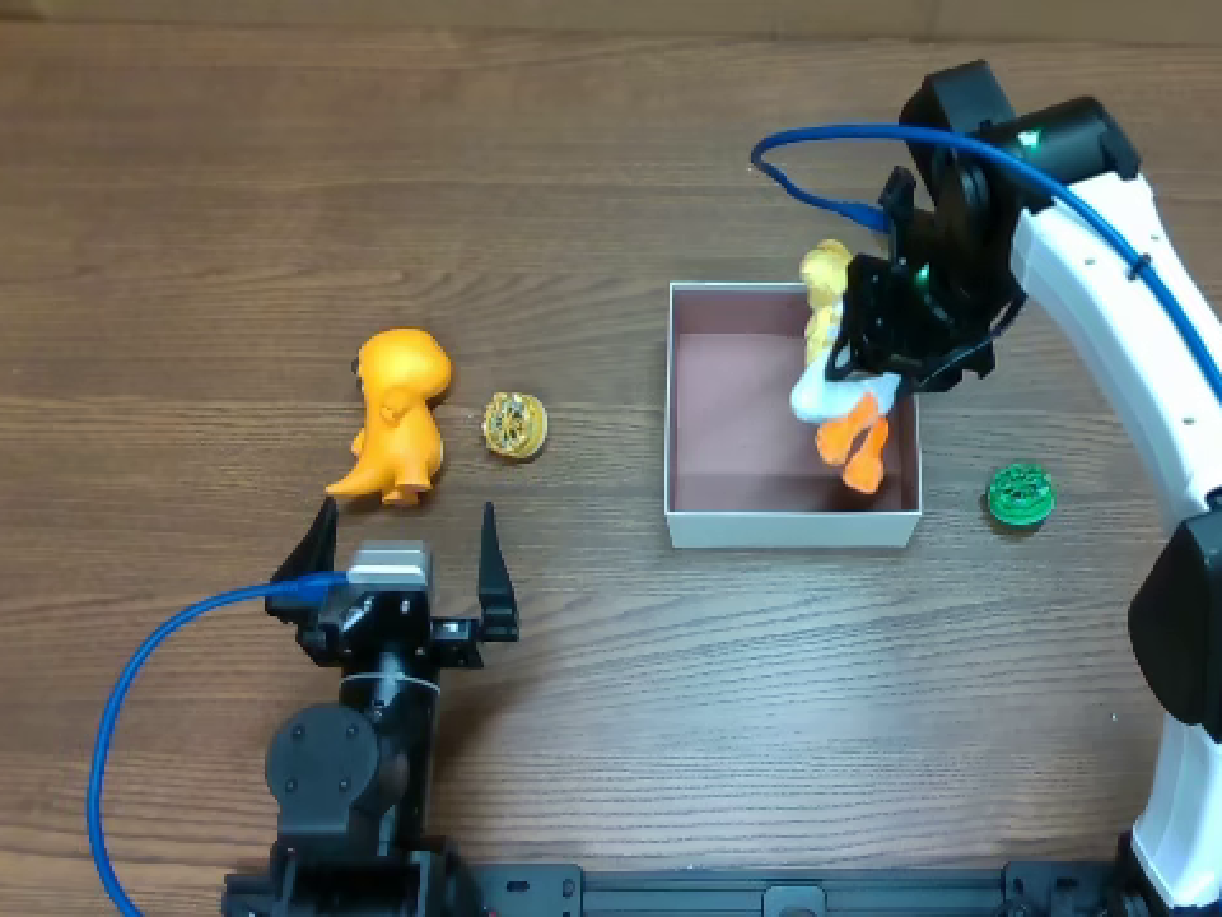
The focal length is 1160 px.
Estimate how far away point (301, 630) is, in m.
0.68
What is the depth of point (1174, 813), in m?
0.64
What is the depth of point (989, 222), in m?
0.59
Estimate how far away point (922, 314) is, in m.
0.70
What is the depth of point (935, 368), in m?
0.74
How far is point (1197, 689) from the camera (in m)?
0.51
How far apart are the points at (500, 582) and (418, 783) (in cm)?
12.4
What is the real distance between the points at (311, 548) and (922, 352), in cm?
39.4
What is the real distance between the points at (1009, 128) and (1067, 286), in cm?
9.2
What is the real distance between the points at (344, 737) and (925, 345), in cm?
39.9
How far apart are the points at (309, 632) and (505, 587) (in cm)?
11.4
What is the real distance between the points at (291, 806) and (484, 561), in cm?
18.9
